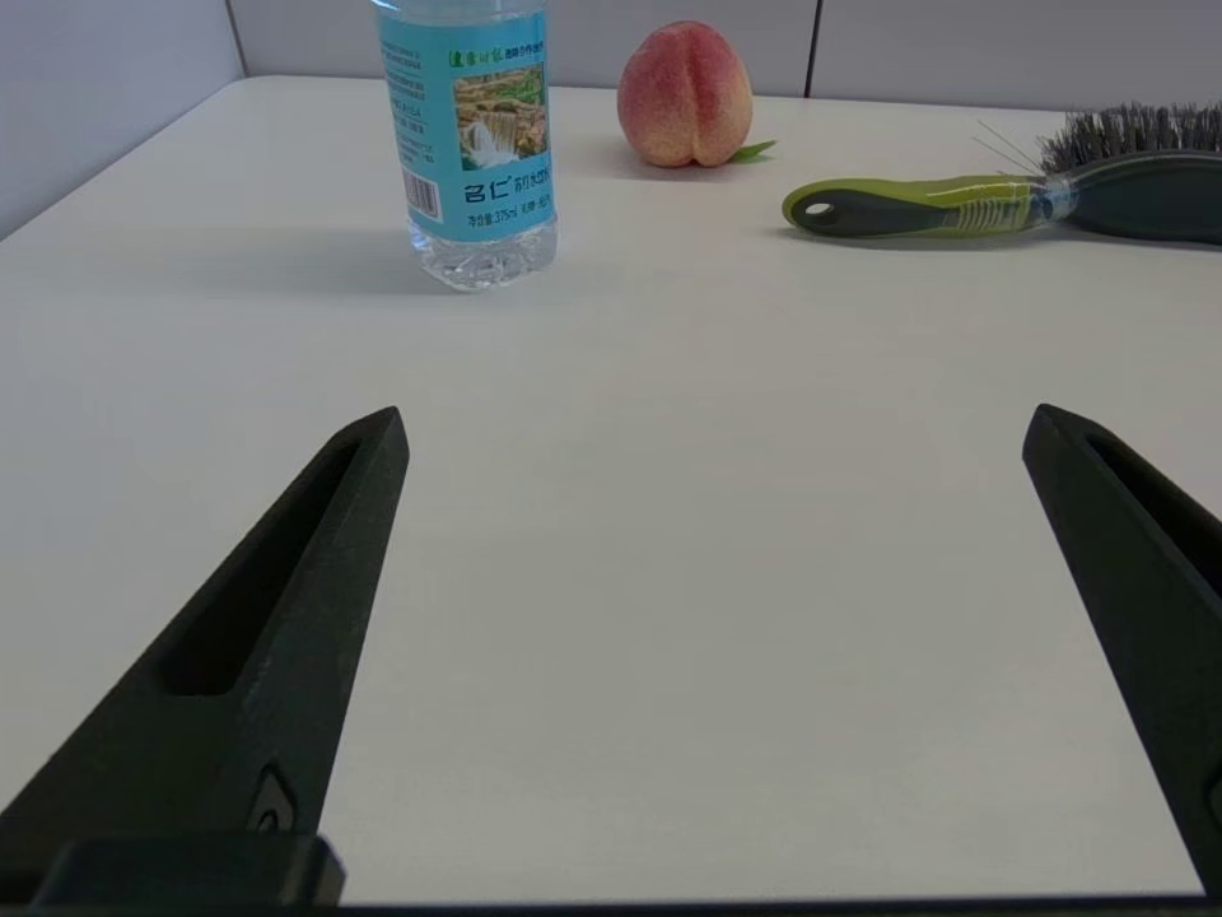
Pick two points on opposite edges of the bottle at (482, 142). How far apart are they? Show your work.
Physical size ~ 6.0 cm
Edges: (398, 146), (548, 139)
Size in the image = sqrt((548 - 398)**2 + (146 - 139)**2) = 150 px
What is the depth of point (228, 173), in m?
0.447
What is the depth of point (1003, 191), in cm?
39.8
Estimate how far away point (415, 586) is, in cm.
23.2
